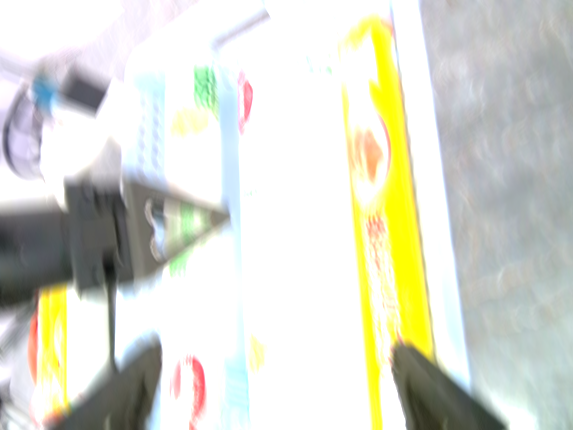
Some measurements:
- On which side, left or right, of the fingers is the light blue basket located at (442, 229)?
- Right.
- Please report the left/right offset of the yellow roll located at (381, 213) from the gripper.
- 2.7 inches to the right.
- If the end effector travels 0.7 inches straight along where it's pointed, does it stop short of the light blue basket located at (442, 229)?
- Yes.
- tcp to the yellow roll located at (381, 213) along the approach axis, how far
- 3.2 inches.
